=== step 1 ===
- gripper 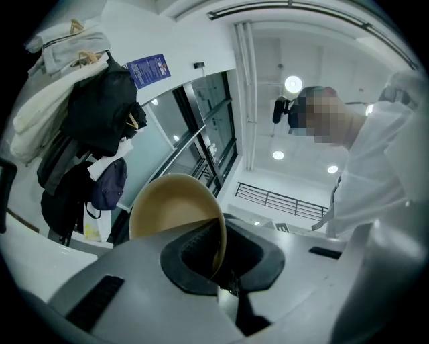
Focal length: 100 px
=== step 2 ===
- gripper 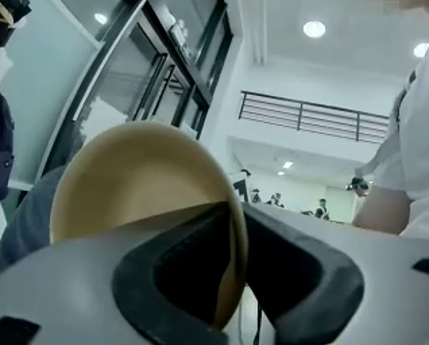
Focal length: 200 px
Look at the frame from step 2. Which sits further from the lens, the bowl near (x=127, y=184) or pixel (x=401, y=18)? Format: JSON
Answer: {"estimate": "pixel (x=401, y=18)"}
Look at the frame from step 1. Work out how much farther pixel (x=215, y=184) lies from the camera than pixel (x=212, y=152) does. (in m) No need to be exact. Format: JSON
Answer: {"estimate_m": 1.1}
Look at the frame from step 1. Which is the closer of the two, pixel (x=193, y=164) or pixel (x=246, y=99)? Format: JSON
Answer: {"estimate": "pixel (x=193, y=164)"}
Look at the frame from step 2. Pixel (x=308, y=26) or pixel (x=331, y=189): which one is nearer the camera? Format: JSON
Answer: {"estimate": "pixel (x=308, y=26)"}
